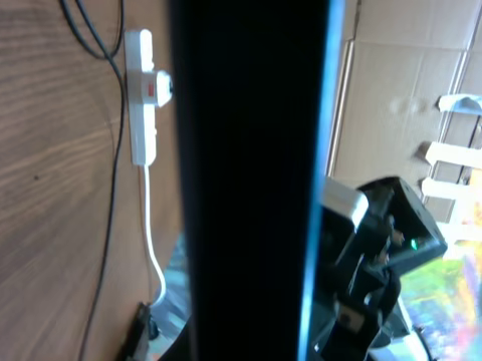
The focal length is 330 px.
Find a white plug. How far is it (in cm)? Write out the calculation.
Position in the image: (150, 88)
Edge pixels: (145, 29), (153, 159)
Size in the image = √((153 - 145)² + (159 - 29)²) = 130 px
Actual size ≈ 20.4 cm
Distance from the camera = focal length · actual size / size in the image = 330 · 20.4 / 130 = 51.8 cm
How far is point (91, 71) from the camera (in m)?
0.373
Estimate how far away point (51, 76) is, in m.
0.298
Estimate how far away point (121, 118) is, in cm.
46.9
